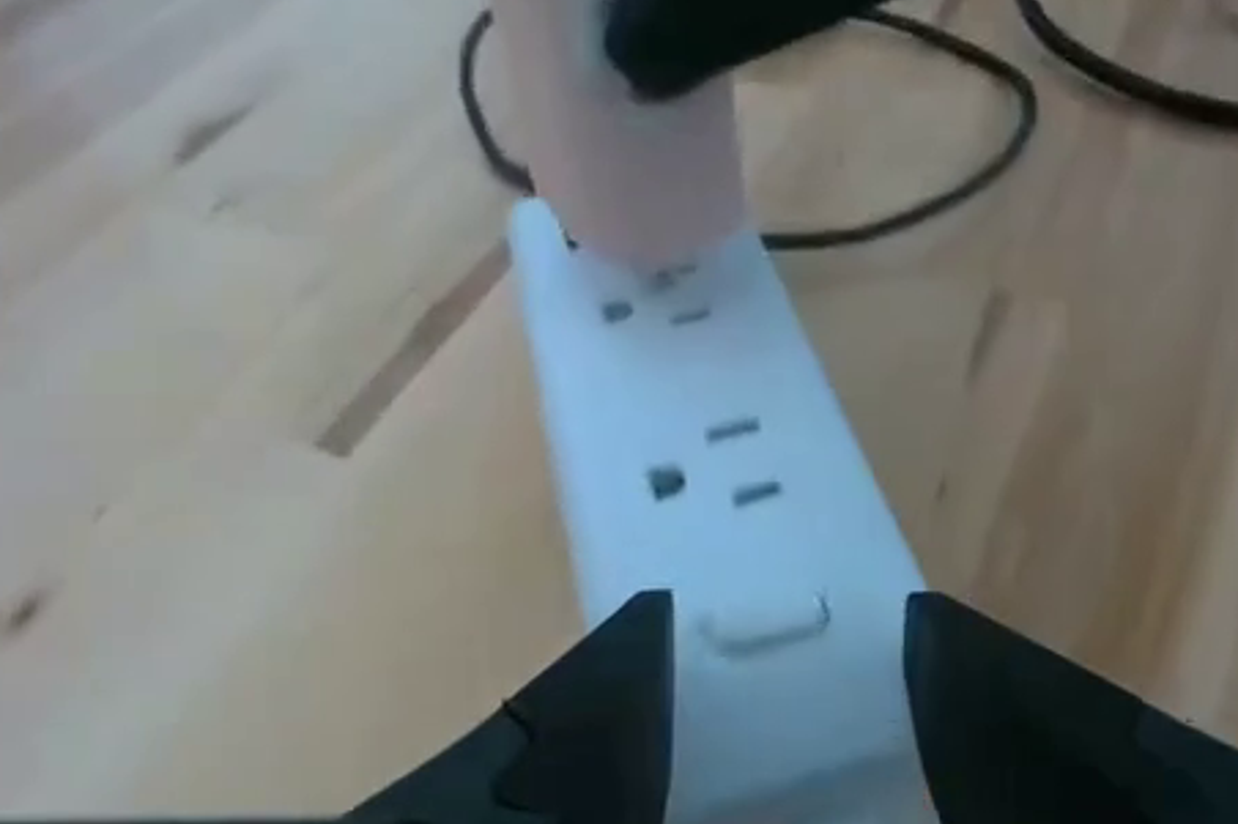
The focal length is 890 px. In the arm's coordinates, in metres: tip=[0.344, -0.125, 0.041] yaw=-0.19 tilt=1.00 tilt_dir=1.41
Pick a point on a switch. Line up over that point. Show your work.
Switch: pixel (762, 628)
Where the gripper would land: (792, 644)
Error right in the image ≈ -0.004 m
Error up in the image ≈ 0.002 m
Image right, in the arm's axes = (cos(yaw), sin(yaw)) = (cos(-0.19), sin(-0.19)) = (0.982, -0.189)
Image up, in the arm's axes = (-sin(yaw), cos(yaw)) = (0.189, 0.982)
Move = error right * image right + error up * image up = -0.004 * (0.982, -0.189) + 0.002 * (0.189, 0.982) = (-0.004, 0.003) m
New position = tip + move = (0.344, -0.125) + (-0.004, 0.003) = (0.340, -0.122) m
Distance to move = sqrt((-0.004)^2 + 0.003^2) = 0.005 m
Lined up before moving (within 0.02 m)? 0.005 < 0.02, so yes
